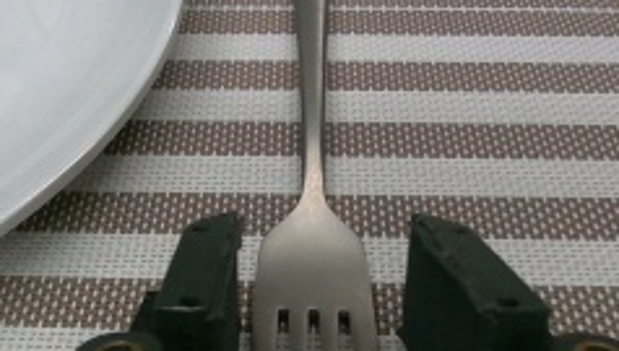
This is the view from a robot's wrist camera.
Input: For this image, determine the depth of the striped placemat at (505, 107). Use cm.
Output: 15.0
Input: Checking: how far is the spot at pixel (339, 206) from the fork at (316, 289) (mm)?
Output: 35
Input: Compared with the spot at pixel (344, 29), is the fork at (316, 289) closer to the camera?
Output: yes
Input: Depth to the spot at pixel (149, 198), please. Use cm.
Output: 12.9
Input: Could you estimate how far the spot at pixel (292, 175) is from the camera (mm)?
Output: 134
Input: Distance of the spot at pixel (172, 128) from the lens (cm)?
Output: 14.2
